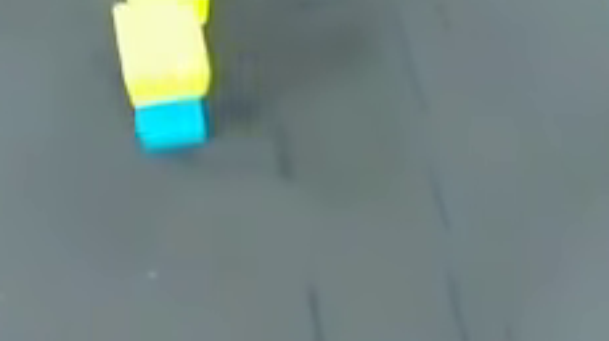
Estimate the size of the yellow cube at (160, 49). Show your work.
Real size ≈ 3.1 cm
Endpoints: (119, 56), (203, 43)
Size in pixels = √((203 − 119)² + (56 − 43)²) = 85 px
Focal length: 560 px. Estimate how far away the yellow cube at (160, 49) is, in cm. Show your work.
Distance = focal length × real size ÷ size in pixels = 560 × 3.1 ÷ 85 = 20.4 cm
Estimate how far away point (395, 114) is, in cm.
29.2
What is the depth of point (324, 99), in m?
0.289
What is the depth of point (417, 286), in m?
0.291
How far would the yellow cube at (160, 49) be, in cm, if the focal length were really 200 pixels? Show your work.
Distance = focal length × real size ÷ size in pixels = 200 × 3.1 ÷ 85 = 7.3 cm
